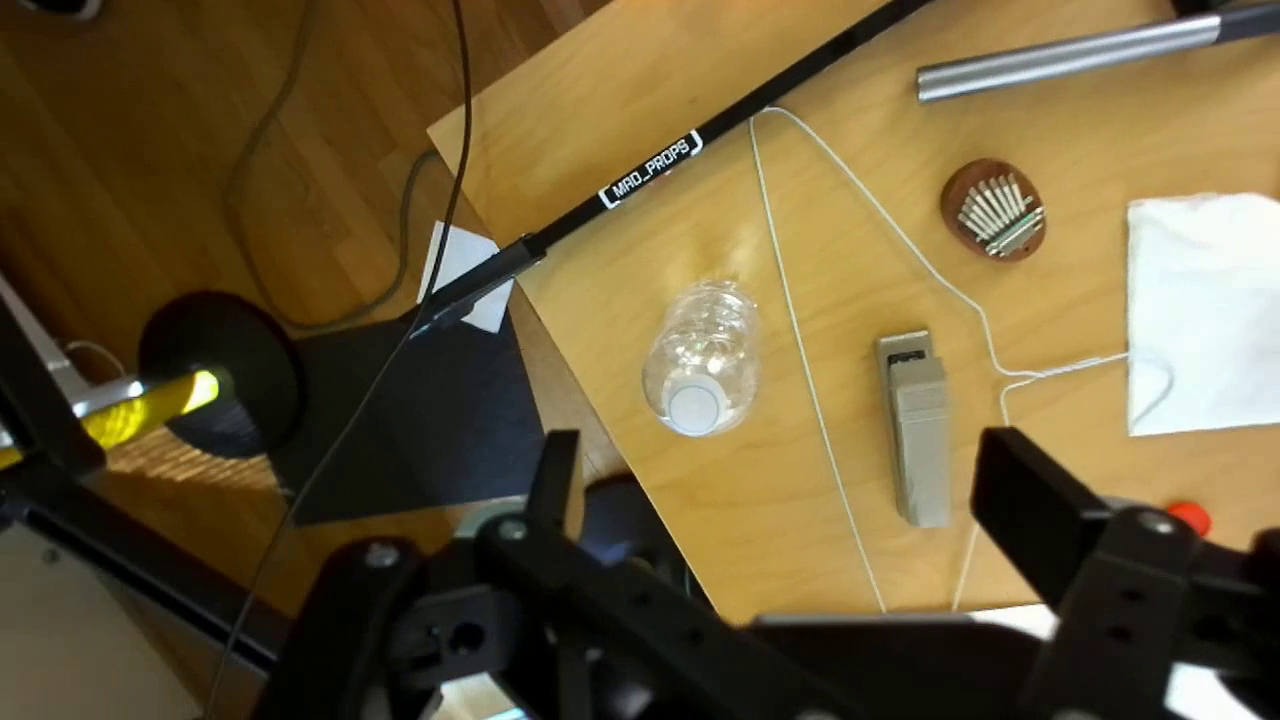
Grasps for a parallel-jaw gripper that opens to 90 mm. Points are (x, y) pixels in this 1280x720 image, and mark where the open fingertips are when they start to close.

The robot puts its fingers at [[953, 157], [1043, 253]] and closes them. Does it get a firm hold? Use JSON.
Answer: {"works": true}

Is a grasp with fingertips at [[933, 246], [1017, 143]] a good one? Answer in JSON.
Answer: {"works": true}

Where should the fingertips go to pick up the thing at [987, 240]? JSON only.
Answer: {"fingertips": [[946, 253], [1039, 168]]}

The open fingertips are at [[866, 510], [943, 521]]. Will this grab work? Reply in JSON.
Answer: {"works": false, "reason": "off_balance"}

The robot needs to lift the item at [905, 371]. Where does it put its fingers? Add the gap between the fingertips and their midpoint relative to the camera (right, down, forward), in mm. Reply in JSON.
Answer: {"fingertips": [[878, 439], [956, 433]], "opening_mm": 52, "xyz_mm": [190, 51, 512]}

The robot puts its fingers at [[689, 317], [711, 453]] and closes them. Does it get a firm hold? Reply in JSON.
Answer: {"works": true}

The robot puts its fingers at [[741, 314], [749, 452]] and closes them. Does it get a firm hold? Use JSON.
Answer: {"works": false, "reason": "slips"}

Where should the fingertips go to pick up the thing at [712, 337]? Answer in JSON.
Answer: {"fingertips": [[618, 412], [766, 420]]}

